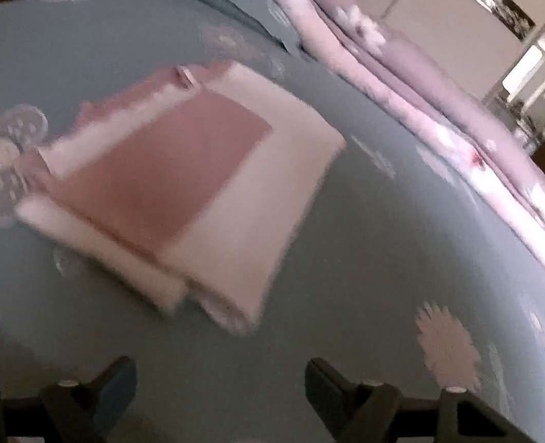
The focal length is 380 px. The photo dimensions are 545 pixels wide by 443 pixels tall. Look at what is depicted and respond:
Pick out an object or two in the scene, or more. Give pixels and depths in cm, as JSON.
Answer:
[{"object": "blue bed", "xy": [355, 246], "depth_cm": 48.1}]

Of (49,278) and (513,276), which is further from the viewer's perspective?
(513,276)

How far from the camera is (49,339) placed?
219mm

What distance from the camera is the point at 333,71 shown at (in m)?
0.979

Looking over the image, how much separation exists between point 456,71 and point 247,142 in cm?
224.8

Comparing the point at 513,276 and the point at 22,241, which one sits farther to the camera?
the point at 513,276

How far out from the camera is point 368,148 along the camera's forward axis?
73.1 cm

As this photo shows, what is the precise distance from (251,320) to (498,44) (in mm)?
2507

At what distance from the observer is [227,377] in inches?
10.76

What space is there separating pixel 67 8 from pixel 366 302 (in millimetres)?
693

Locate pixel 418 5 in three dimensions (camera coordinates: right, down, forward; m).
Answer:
(0.933, -1.359, 2.000)

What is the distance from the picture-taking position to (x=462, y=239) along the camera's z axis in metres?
0.717

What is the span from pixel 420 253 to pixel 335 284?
22.8 centimetres

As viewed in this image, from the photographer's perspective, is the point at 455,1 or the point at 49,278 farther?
the point at 455,1

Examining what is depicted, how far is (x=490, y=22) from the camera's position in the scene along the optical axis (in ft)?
6.177

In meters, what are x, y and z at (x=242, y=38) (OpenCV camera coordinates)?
(-0.056, -0.422, 0.814)

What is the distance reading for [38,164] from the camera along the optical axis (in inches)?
12.00

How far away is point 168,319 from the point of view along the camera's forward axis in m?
0.280
